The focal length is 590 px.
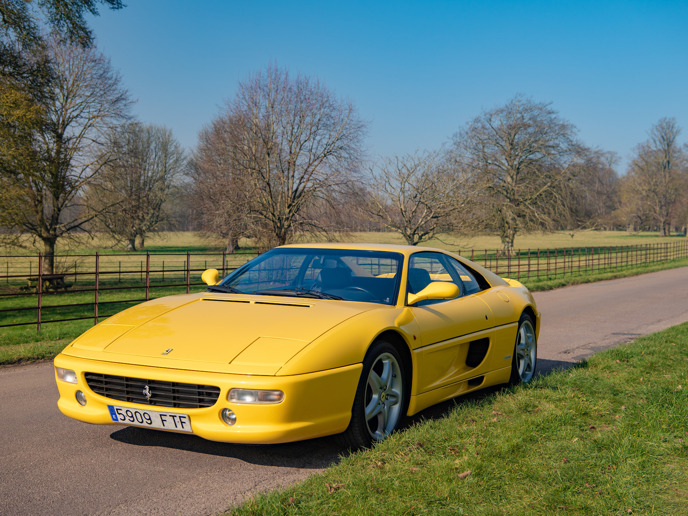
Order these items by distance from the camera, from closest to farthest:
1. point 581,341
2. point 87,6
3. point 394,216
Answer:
1. point 581,341
2. point 87,6
3. point 394,216

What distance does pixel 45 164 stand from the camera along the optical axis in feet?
71.1

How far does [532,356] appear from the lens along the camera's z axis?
6.33 m

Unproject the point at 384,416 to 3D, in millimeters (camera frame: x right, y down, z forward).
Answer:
(293, 1137, 4237)

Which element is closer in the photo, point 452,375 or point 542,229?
point 452,375

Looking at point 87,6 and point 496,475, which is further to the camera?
point 87,6

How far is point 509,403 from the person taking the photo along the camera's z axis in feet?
16.9

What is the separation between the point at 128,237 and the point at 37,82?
9463 millimetres

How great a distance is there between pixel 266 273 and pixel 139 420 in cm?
203

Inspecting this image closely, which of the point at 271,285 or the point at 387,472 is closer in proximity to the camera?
the point at 387,472

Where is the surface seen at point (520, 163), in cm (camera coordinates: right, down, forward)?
(1248, -669, 4164)

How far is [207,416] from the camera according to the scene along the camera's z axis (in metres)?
3.48

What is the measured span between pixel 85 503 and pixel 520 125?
4123 cm

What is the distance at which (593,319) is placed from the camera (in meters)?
12.0

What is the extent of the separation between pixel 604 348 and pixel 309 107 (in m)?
22.6

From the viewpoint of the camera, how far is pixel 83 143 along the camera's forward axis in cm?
2670

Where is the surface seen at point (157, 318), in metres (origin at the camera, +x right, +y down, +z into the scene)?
(-1.36, 0.44, 4.35)

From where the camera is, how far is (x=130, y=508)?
3191 millimetres

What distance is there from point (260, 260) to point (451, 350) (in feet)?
6.19

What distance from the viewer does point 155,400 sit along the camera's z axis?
11.8ft

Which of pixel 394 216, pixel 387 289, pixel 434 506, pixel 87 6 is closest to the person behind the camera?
pixel 434 506

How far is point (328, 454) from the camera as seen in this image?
4108 millimetres

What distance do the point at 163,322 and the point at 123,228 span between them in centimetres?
2518
